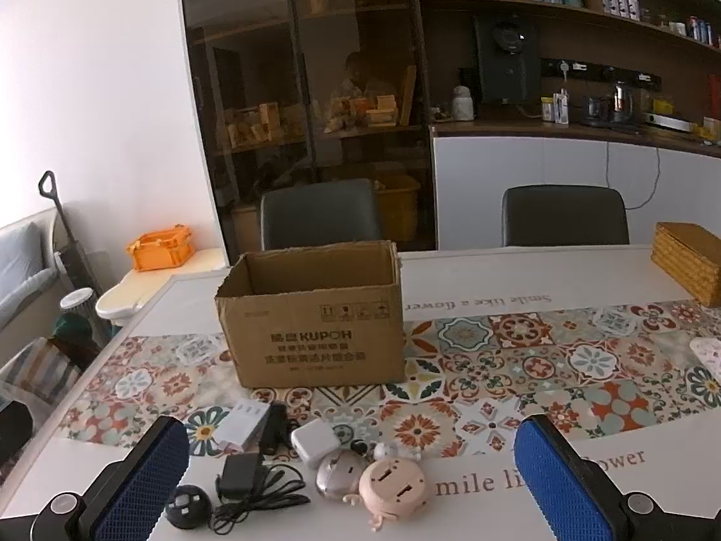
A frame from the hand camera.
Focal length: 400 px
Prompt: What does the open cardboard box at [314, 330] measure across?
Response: 231 millimeters.

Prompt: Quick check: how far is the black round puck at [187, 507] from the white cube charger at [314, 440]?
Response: 160 millimeters.

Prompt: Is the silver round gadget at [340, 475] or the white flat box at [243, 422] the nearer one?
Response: The silver round gadget.

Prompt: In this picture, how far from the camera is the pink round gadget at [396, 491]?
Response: 345 millimeters.

